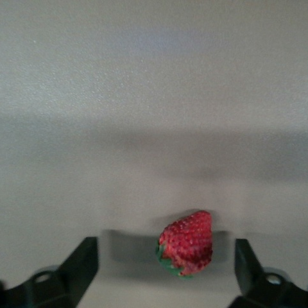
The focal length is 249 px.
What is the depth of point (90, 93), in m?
0.143
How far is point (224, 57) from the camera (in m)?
0.138
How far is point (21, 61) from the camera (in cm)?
14.1
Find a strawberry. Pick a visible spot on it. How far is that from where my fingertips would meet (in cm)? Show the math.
Where the fingertips would meet: pixel (168, 245), depth ≈ 16.4 cm
Strawberry: pixel (185, 243), depth ≈ 13.1 cm
Ahead = object depth − fingertip depth = 13.1 − 16.4 = -3.3 cm
Right of the fingertips ≈ 1.1 cm
Down from the fingertips ≈ -1.3 cm
Distance = √(ahead² + right² + down²) = √((-3.3)² + 1.1² + (-1.3)²) = 3.7 cm
